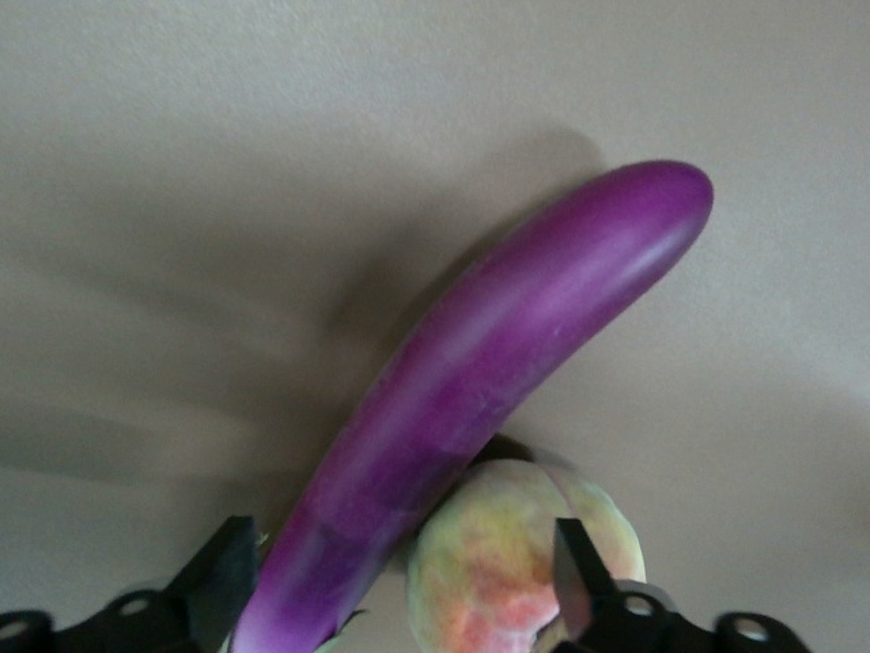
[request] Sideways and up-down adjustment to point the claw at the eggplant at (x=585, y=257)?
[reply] Right 4.8 cm and up 8.4 cm.
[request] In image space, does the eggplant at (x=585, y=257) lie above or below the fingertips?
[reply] Above.
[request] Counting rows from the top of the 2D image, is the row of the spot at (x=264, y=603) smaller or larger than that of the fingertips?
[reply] Larger.
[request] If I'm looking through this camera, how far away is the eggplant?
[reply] 13.8 cm.
